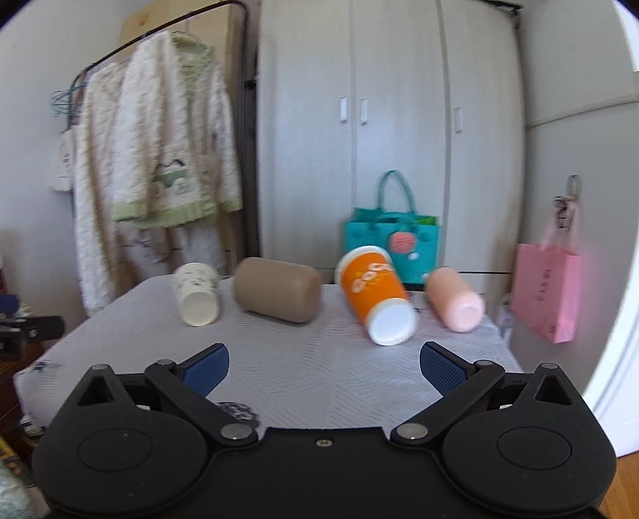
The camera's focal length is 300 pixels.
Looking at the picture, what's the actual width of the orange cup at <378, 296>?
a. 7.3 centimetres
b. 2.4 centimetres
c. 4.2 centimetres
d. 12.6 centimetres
a
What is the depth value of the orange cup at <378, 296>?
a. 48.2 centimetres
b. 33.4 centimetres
b
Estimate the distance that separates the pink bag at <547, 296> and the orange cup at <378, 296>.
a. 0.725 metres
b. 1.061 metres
a
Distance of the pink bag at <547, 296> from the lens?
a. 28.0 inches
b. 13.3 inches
a
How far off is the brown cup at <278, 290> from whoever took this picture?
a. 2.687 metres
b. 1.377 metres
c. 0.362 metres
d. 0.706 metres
c
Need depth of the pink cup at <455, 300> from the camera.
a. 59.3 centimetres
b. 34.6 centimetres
b
